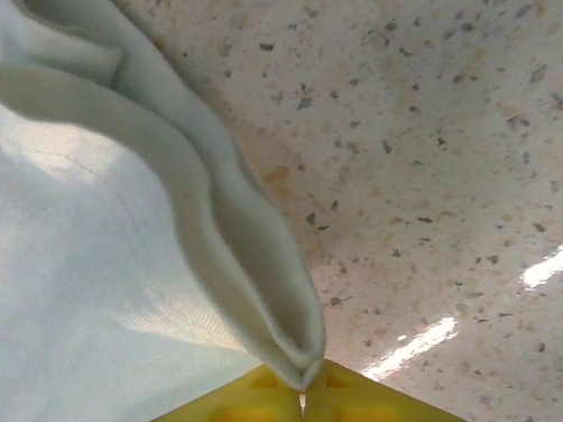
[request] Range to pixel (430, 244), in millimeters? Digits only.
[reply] 106
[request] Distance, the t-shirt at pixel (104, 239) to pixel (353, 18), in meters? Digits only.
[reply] 0.083
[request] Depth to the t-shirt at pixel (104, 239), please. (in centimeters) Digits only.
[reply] 11.7
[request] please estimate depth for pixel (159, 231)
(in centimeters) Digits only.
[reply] 10.4
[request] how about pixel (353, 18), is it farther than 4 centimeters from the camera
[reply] Yep.
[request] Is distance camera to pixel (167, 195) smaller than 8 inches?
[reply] Yep.
